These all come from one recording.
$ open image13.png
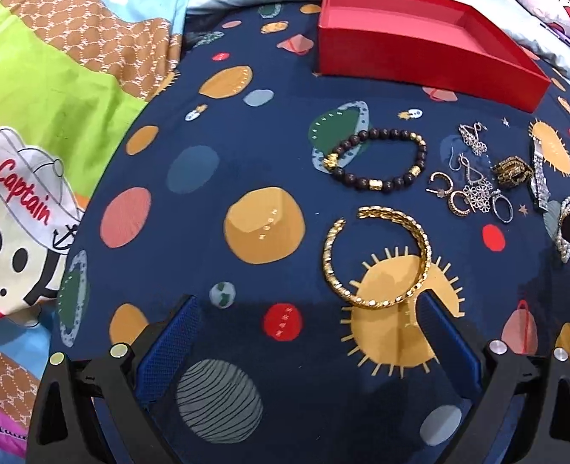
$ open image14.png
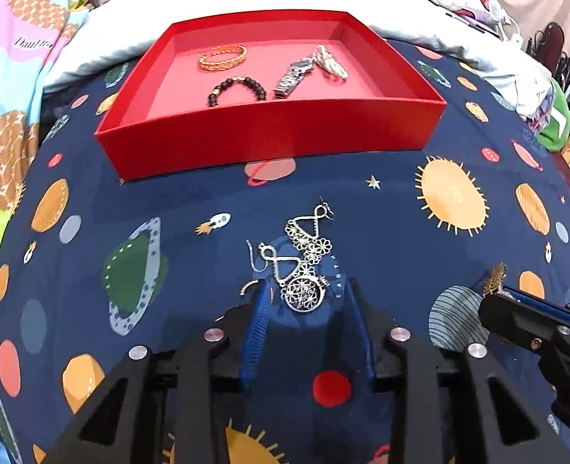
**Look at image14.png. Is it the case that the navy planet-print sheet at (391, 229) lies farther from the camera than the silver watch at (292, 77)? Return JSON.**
{"estimate": false}

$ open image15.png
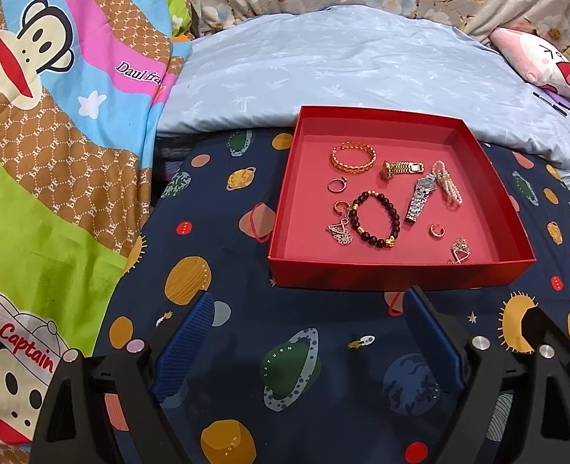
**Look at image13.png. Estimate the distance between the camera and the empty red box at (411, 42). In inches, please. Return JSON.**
{"estimate_in": 6}

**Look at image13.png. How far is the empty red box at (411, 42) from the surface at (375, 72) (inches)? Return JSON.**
{"estimate_in": 2}

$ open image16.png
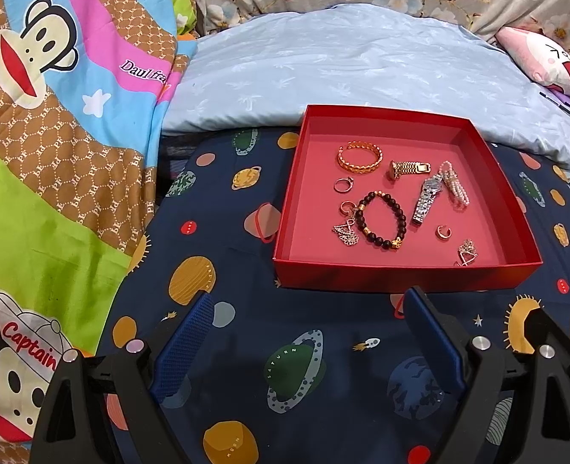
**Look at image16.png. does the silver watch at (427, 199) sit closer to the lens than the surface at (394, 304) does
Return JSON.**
{"estimate": false}

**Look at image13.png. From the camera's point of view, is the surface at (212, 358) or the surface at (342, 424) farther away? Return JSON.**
{"estimate": "surface at (212, 358)"}

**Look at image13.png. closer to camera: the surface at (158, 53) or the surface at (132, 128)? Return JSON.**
{"estimate": "surface at (132, 128)"}

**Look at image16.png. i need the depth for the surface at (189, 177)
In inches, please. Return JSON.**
{"estimate_in": 14}

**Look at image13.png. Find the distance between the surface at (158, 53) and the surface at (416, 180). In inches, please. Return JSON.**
{"estimate_in": 14}

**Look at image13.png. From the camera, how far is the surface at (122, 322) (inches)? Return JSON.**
{"estimate_in": 5}

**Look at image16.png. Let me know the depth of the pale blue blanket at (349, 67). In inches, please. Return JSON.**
{"estimate_in": 17}

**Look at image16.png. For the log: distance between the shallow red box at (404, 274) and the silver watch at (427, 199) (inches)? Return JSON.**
{"estimate_in": 5}

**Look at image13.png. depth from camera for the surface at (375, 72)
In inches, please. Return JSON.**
{"estimate_in": 7}

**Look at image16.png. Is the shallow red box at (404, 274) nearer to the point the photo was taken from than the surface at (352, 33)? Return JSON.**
{"estimate": true}

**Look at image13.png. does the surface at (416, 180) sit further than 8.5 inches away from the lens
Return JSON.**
{"estimate": false}

